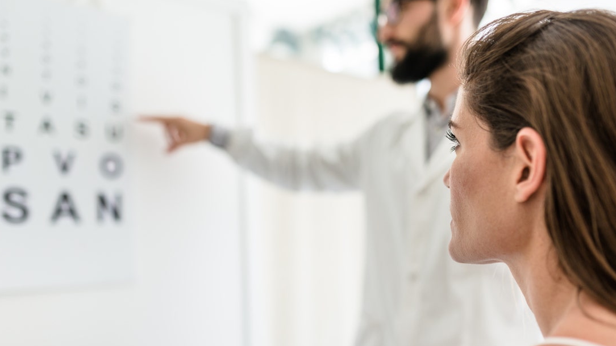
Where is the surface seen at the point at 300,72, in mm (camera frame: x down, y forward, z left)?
(-305, 2023, 23)

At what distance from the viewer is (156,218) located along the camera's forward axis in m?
1.42

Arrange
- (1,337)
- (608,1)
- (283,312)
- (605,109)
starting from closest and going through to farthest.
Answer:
(605,109) < (1,337) < (608,1) < (283,312)

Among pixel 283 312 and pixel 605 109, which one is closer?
pixel 605 109

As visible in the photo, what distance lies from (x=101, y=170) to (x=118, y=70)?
22 centimetres

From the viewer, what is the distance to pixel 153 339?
1.37 meters

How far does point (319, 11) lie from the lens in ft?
12.0

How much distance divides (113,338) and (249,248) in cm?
40

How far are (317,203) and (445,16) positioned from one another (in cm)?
72

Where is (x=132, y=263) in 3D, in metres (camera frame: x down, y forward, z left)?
(0.18, 1.35, 0.35)

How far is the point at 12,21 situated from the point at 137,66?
0.27 metres

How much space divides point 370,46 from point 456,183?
2405 mm

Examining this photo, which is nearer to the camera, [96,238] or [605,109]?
[605,109]

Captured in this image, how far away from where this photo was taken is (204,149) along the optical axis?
1.56 metres

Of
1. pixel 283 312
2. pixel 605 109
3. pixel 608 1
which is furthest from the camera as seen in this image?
pixel 283 312

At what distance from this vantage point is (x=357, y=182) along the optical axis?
173cm

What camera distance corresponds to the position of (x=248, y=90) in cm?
165

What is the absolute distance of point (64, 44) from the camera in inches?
51.3

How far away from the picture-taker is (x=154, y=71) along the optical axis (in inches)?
57.5

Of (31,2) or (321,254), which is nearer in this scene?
(31,2)

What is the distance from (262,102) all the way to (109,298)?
2.66 feet

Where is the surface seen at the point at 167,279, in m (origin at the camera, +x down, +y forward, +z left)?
(0.23, 1.42, 0.30)

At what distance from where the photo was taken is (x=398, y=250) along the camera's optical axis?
4.85 ft
